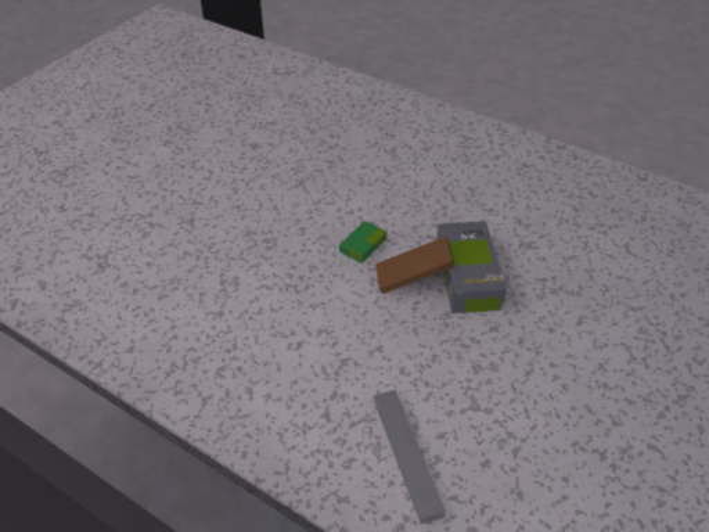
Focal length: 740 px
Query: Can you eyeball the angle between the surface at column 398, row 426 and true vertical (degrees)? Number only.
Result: 90
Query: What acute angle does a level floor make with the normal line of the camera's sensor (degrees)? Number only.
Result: 45
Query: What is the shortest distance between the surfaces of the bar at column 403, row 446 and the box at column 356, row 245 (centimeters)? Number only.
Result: 22
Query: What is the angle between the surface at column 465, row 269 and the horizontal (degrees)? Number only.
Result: 0
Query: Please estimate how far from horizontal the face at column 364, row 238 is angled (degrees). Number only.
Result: 1
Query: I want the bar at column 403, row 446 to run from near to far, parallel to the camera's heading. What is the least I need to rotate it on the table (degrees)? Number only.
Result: 17
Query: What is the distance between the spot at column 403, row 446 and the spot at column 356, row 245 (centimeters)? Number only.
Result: 31
